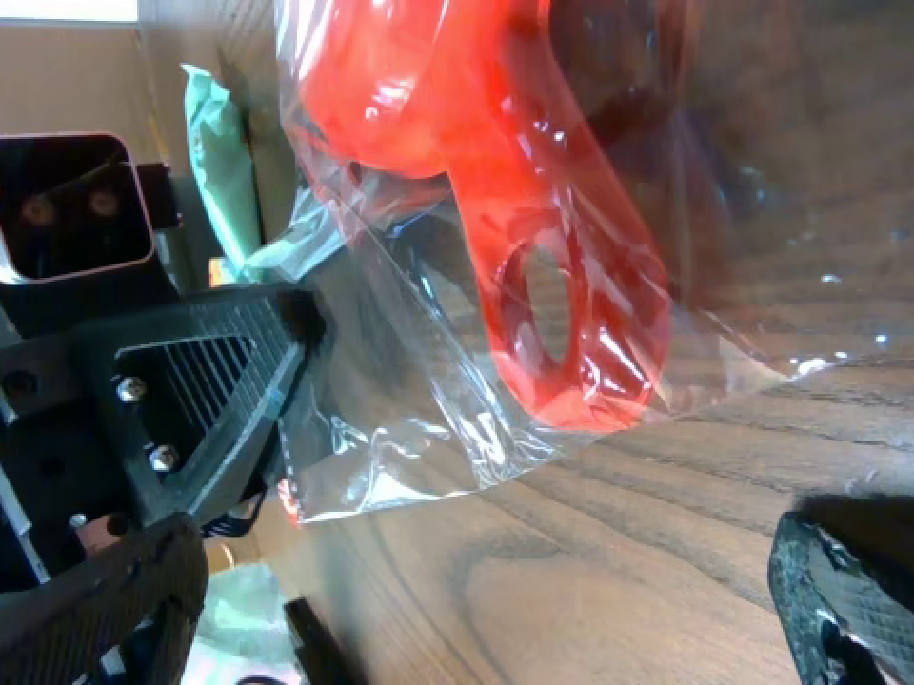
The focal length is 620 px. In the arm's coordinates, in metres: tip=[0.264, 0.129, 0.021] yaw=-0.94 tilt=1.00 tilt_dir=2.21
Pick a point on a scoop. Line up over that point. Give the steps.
Scoop: at (484, 132)
Going straight down, the gripper lands at: (672, 477)
Offset right in the picture ≈ -0.032 m
Offset up in the picture ≈ 0.059 m
Picture right, in the arm's axes = (cos(yaw), sin(yaw)) = (cos(-0.94), sin(-0.94)) = (0.590, -0.808)
Picture up, in the arm's axes = (-sin(yaw), cos(yaw)) = (0.808, 0.590)
Move = offset right · picture right + offset up · picture up = -0.032 · (0.590, -0.808) + 0.059 · (0.808, 0.590) = (0.029, 0.061) m
Goal = tip + move = (0.264, 0.129) + (0.029, 0.061) = (0.293, 0.190) m
Length of the move = √(0.029² + 0.061²) = 0.068 m
Already lined up (within 0.02 m)? 0.068 ≥ 0.02, so no
